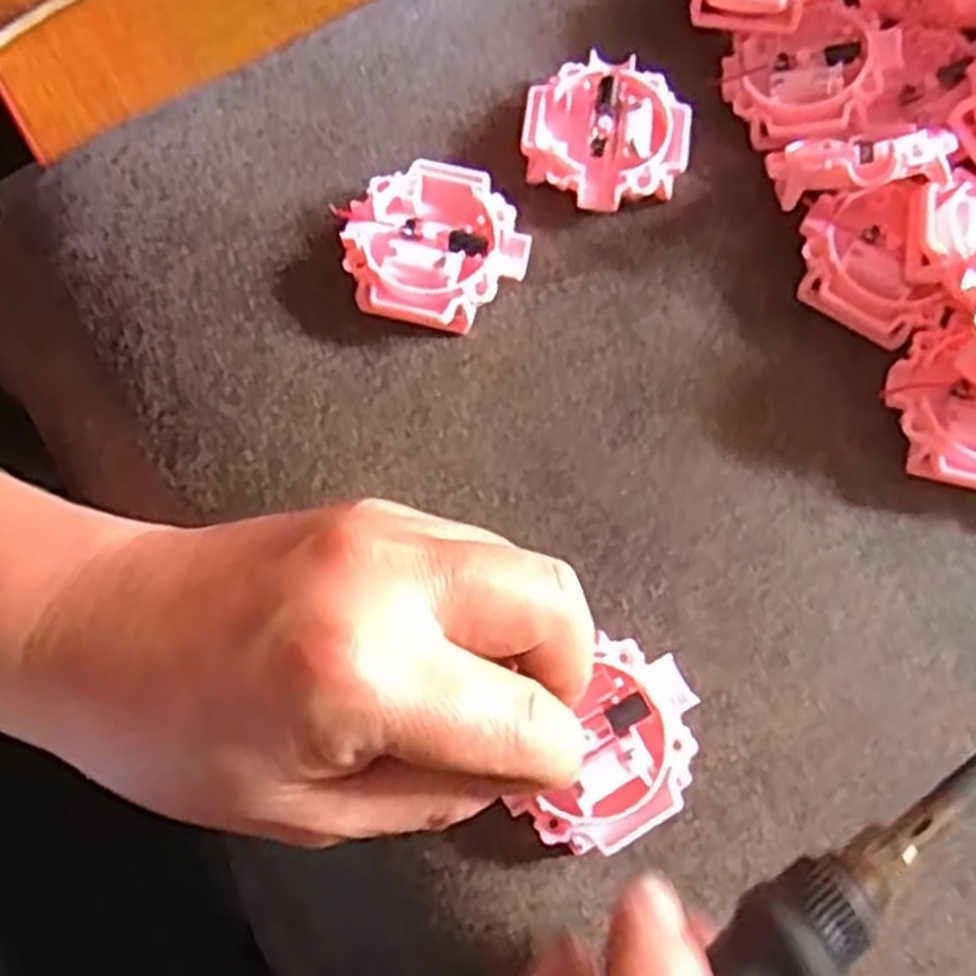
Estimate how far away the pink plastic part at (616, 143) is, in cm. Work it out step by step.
Endpoints: (520, 133), (691, 133)
Physical size: about 5.6 cm
Apparent size = 691 - 520 = 171 px
Focal length: about 950 px
Depth = focal length * physical size / apparent size = 950 * 5.6 / 171 = 31.1 cm
